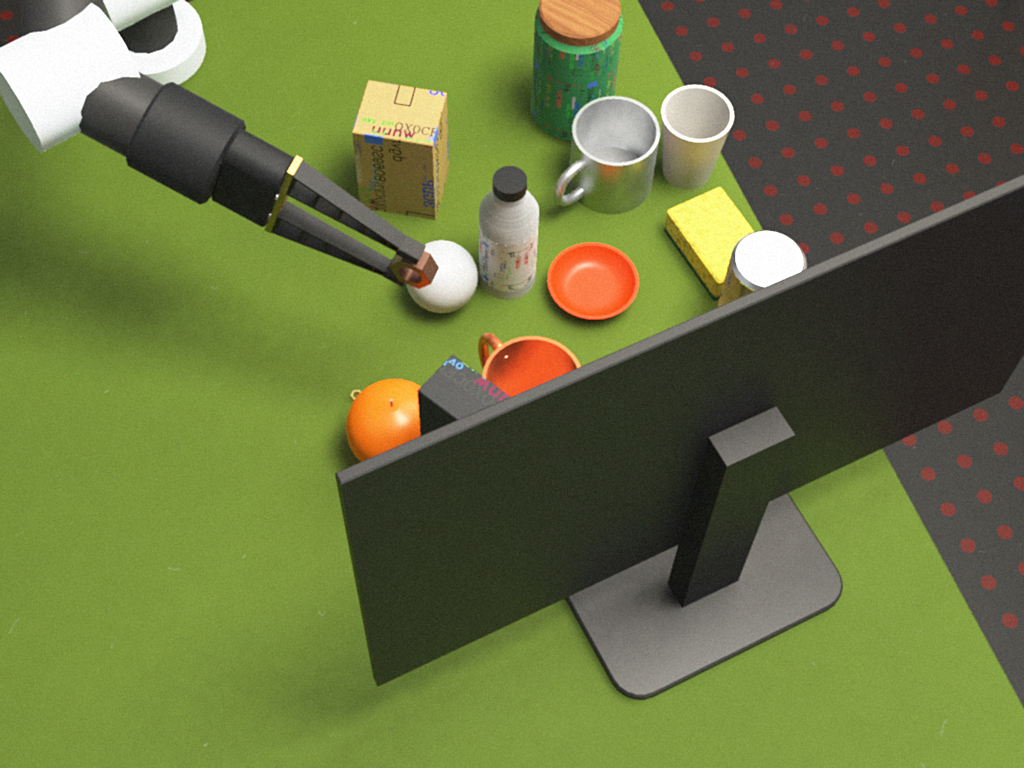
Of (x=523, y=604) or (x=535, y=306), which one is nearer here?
(x=523, y=604)

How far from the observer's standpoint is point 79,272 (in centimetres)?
145.4

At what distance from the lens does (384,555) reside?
97.1 cm

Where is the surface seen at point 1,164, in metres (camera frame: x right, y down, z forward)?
(-0.503, -0.216, 1.515)

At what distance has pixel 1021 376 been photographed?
2.22 m

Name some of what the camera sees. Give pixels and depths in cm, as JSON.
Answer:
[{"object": "ball", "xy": [448, 280], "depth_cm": 138.8}, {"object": "mug", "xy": [613, 142], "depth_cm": 152.7}]

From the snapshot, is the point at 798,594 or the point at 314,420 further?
the point at 314,420

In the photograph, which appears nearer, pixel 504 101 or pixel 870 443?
pixel 870 443

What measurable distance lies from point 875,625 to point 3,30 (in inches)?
72.21

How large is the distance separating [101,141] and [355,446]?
328mm

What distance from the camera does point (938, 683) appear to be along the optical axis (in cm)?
127.3

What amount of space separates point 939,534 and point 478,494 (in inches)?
50.94

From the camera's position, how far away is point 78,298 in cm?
144.0

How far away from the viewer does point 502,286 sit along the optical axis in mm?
1429

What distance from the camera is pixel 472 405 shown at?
46.73 inches

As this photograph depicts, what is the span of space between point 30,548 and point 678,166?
2.269 ft

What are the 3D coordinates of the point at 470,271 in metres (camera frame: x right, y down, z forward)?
(-0.038, -0.103, 1.400)

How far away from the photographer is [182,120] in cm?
117.3
